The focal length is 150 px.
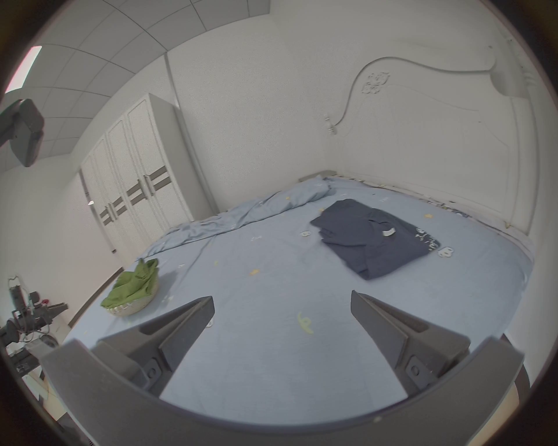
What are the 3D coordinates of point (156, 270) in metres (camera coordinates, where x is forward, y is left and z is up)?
(0.498, 0.497, -0.191)

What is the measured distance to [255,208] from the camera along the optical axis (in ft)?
3.09

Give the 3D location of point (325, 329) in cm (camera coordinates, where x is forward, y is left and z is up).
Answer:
(22.7, -8.4, -18.8)

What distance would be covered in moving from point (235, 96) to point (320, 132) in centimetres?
110.2

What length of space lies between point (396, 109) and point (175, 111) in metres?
2.27

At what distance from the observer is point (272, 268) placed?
0.44 meters

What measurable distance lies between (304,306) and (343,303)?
8.0 cm

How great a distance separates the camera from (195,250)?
30.22 inches

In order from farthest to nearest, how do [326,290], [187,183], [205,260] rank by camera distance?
[187,183]
[205,260]
[326,290]

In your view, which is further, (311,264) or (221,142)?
(221,142)

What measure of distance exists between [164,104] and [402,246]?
7.729 ft

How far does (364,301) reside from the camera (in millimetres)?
73

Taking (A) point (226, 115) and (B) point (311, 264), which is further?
(A) point (226, 115)

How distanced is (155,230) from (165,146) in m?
0.95

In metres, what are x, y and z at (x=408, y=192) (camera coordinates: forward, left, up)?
(0.564, -0.611, 0.149)

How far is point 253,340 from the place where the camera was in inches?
9.65

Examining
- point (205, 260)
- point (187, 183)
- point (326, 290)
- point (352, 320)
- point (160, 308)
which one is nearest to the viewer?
point (352, 320)

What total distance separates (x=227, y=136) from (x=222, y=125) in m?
0.16

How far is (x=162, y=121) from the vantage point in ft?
3.81

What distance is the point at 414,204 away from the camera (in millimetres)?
469

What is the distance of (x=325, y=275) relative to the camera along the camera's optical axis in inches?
13.74

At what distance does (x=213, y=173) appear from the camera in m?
1.77

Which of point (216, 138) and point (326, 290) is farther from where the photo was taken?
point (216, 138)
